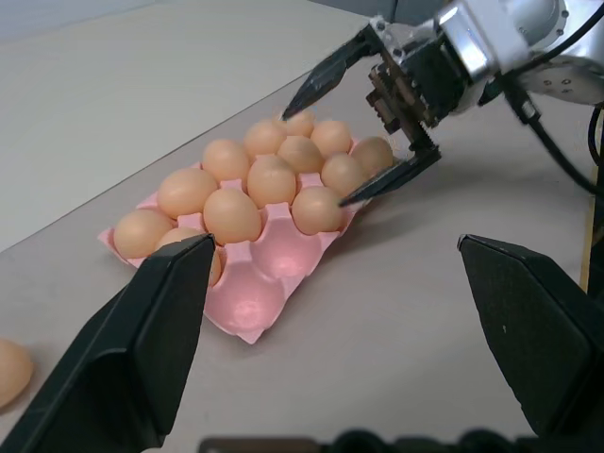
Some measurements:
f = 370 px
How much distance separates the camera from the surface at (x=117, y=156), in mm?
343 mm
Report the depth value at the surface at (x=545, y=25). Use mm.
218 mm
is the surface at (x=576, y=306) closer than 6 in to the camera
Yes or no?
yes
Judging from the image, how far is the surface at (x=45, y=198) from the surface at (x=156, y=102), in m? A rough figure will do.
0.17 m
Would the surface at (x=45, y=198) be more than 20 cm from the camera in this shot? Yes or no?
yes
